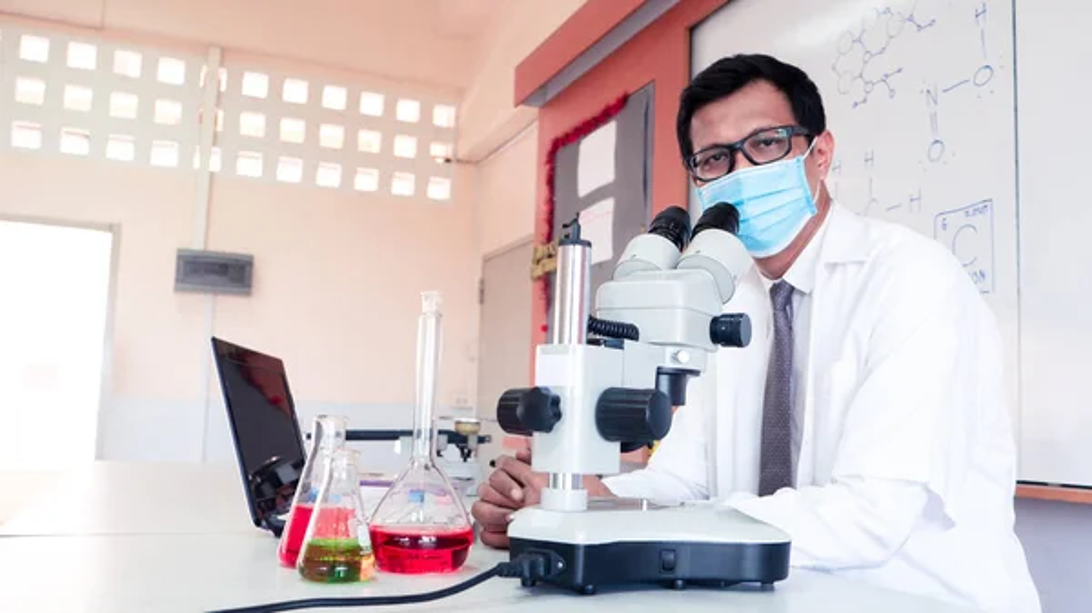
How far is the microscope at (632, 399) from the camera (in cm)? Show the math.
Endpoints: (673, 205), (673, 586)
Physical size ≈ 36.3 cm
Size in pixels = 586 - 205 = 381 px
Focal length ≈ 920 px
Distance from the camera = focal length × physical size / size in pixels = 920 × 36.3 / 381 = 87.7 cm
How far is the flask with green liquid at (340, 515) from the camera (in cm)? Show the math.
Endpoints: (337, 448), (347, 583)
Physical size ≈ 13.3 cm
Size in pixels = √((347 - 337)² + (583 - 448)²) = 135 px
Distance from the camera = focal length × physical size / size in pixels = 920 × 13.3 / 135 = 90.6 cm
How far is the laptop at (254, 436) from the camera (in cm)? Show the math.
Endpoints: (233, 343), (279, 536)
Physical size ≈ 30.1 cm
Size in pixels = √((279 - 233)² + (536 - 343)²) = 198 px
Distance from the camera = focal length × physical size / size in pixels = 920 × 30.1 / 198 = 139.9 cm
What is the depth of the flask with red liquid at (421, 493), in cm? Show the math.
Endpoints: (423, 292), (460, 569)
Physical size ≈ 29.5 cm
Size in pixels = √((460 - 423)² + (569 - 292)²) = 279 px
Distance from the camera = focal length × physical size / size in pixels = 920 × 29.5 / 279 = 97.3 cm
